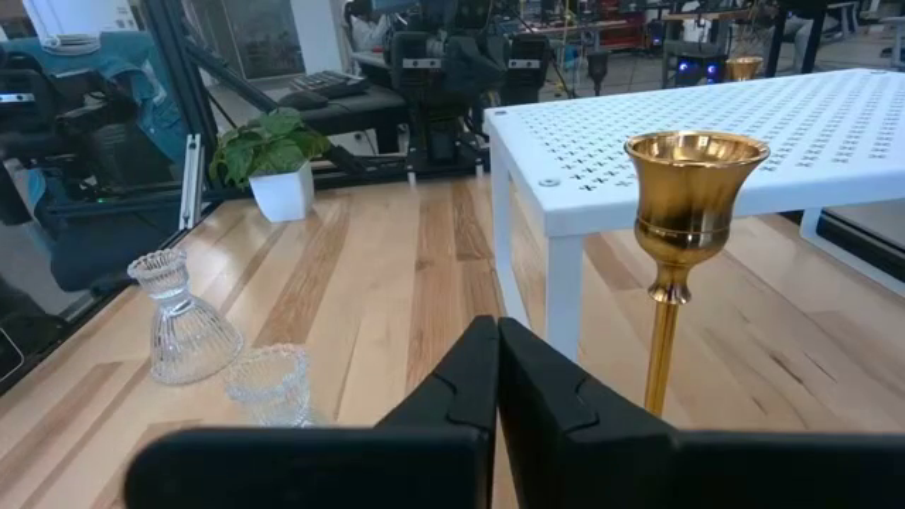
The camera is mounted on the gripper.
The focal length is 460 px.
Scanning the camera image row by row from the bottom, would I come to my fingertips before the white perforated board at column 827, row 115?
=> yes
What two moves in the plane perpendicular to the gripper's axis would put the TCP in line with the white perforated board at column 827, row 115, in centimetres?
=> right 21.1 cm, up 4.0 cm
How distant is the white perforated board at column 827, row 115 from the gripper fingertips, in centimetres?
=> ~28.5 cm
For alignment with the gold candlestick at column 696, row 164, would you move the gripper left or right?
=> right
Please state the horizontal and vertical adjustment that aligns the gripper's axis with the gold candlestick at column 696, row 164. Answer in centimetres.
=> right 4.9 cm, up 3.8 cm
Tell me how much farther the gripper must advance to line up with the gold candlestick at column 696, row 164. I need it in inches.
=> ~0.7 in
